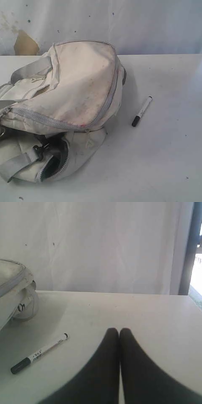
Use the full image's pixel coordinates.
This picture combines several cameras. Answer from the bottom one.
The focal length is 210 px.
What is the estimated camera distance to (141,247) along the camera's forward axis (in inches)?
30.62

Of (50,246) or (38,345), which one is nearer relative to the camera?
(38,345)

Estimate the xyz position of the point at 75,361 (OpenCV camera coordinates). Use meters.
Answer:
(-0.051, 0.118, 0.433)

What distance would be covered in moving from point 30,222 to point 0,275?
0.372 meters

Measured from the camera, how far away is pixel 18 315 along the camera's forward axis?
1.782 ft

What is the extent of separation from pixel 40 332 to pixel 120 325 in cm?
20.6

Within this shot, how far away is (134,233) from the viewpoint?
754 millimetres

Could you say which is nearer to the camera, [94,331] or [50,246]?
[94,331]

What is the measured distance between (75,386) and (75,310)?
579 millimetres

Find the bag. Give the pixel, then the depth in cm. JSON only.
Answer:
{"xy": [0, 294], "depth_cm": 43.7}

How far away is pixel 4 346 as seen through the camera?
18.46 inches

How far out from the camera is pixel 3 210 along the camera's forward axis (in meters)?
0.737

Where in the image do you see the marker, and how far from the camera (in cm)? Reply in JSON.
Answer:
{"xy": [39, 354], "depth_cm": 44.4}

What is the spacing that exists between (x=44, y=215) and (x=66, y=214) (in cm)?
7.9

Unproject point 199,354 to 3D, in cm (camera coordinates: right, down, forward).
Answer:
(21.8, 11.5, 45.6)

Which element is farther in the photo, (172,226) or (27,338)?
(172,226)

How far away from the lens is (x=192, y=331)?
54.9 centimetres

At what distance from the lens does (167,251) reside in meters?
0.776

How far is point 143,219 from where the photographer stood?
73.0cm
